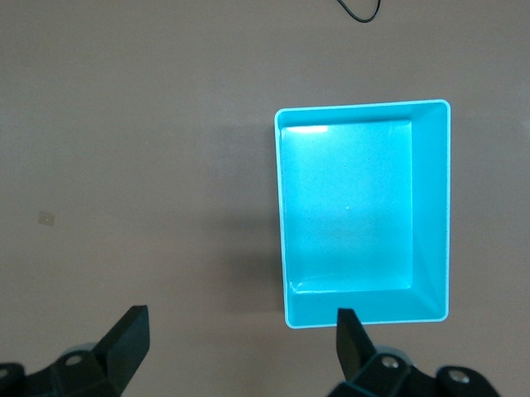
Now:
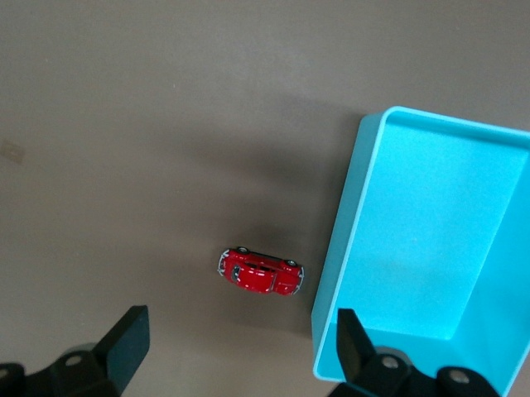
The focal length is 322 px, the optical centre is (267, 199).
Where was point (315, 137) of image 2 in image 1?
[251, 152]
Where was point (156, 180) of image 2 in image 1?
[148, 211]
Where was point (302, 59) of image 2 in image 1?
[227, 102]
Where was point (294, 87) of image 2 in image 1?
[227, 121]
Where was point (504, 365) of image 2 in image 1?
[438, 284]
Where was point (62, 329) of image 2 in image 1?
hidden
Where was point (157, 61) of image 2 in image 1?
[132, 129]
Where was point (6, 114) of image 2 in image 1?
[40, 190]
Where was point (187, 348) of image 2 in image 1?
[200, 343]
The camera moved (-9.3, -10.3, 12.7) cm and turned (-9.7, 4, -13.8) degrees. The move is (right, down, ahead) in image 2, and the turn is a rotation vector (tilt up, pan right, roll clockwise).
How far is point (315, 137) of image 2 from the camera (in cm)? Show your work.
Match in image 1: (251, 152)
Lens distortion: small
With the camera's turn undone = (251, 152) rotated by (9.7, -4, 13.8) degrees = (246, 89)
Parallax in x = 246 - 315 = -69 px
Pixels from centre = 246 - 267 = -21 px
Depth = (focal length × move right - pixels from centre × move ahead) / parallax = (322 × (-9.3) - (-21) × 12.7) / (-69) = (-2994.6 - (-266.7)) / (-69) = -2727.9 / (-69) = 39.5 cm
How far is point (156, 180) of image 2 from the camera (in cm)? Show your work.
Match in image 1: (148, 211)
Lens distortion: small
With the camera's turn undone = (148, 211) rotated by (9.7, -4, 13.8) degrees = (127, 123)
Parallax in y = 123 - 180 = -57 px
Pixels from centre = 123 - 199 = -76 px
Depth = (focal length × move down - pixels from centre × move ahead) / parallax = (322 × (-10.3) - (-76) × 12.7) / (-57) = (-3316.6 - (-965.2)) / (-57) = -2351.4 / (-57) = 41.3 cm
